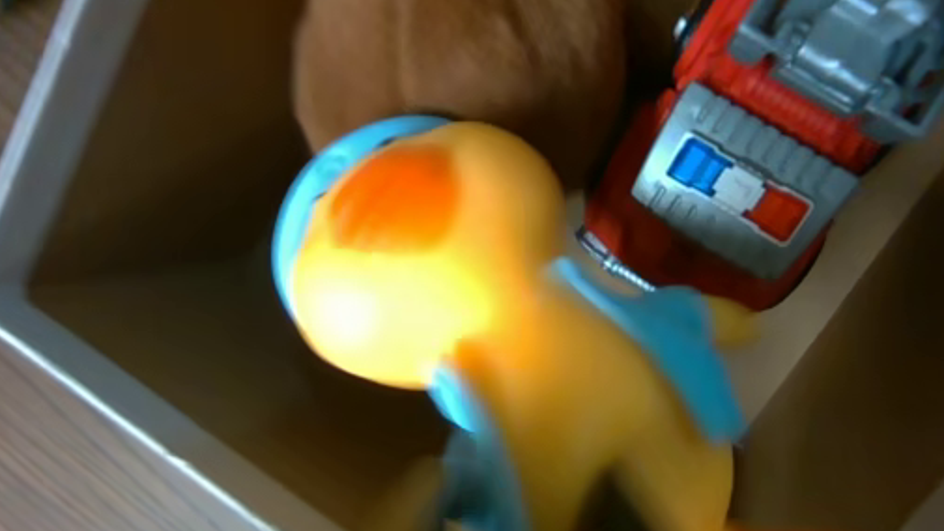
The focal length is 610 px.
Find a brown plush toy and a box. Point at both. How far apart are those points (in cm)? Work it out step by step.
Brown plush toy: at (470, 34), depth ≈ 12.0 cm
Box: at (926, 371), depth ≈ 12.6 cm
Difference in the image plane ≈ 11.7 cm
Depth difference = 12.6 - 12.0 = 0.6 cm
Total distance = sqrt(difference in the image plane^2 + depth difference^2) = sqrt(11.7^2 + 0.6^2) = 11.7 cm
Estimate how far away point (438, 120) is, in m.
0.116
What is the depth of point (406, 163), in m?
0.097
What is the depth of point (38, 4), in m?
0.229
